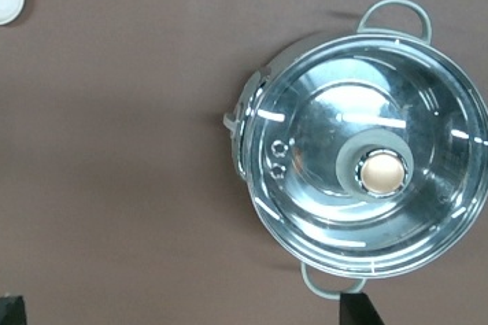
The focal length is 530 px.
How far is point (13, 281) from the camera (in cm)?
68.2
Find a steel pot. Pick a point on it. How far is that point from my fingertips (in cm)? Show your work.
Where the fingertips would meet: pixel (183, 303), depth ~ 16.4 cm
Steel pot: pixel (362, 135), depth ~ 47.8 cm
Ahead = object depth - fingertip depth = 47.8 - 16.4 = 31.4 cm
Right of the fingertips ~ 14.0 cm
Down from the fingertips ~ -3.8 cm
Straight-line distance = sqrt(ahead**2 + right**2 + down**2) = sqrt(31.4**2 + 14.0**2 + (-3.8)**2) = 34.6 cm
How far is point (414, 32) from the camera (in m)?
0.61
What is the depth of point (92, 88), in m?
0.65
